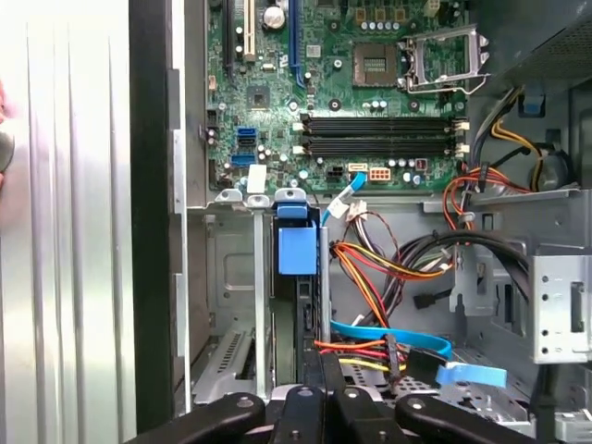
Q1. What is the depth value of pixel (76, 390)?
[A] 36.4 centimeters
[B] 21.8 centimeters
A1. [A]

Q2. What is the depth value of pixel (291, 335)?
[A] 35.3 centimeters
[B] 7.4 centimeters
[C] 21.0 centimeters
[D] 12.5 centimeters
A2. [C]

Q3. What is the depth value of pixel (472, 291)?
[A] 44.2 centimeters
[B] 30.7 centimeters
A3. [B]

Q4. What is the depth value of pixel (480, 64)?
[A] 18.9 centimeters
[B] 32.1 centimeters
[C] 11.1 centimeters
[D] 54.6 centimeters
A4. [B]

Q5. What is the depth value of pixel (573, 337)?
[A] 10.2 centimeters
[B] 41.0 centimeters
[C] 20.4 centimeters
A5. [C]

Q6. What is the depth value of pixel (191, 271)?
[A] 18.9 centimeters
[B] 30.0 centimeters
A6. [B]

